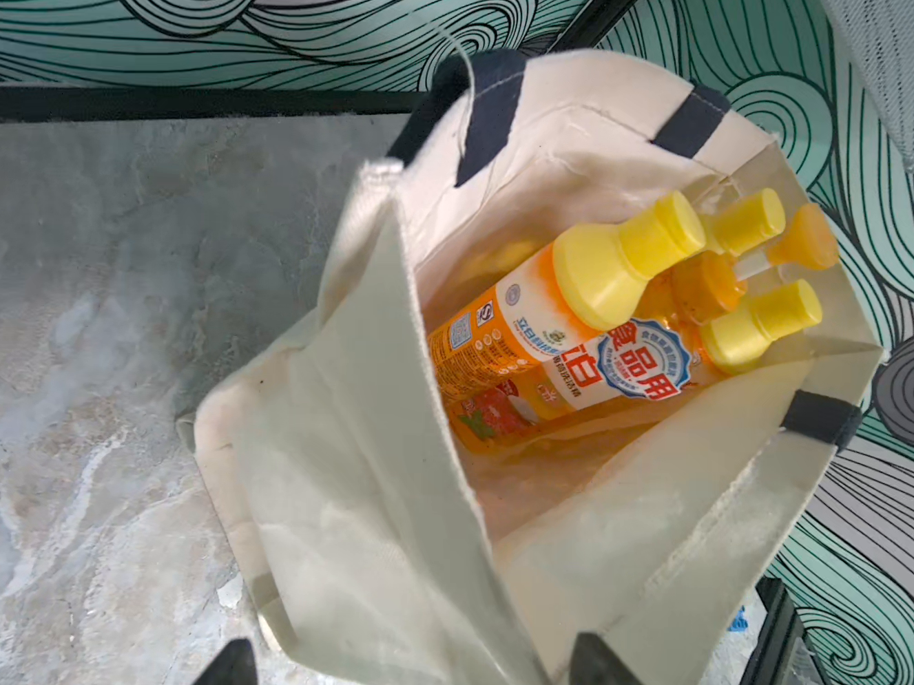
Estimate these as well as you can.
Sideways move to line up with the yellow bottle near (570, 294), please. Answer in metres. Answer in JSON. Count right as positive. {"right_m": 0.080}
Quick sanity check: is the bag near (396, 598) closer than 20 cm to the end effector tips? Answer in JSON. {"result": true}
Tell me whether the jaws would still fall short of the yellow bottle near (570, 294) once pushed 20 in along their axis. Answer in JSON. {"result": false}
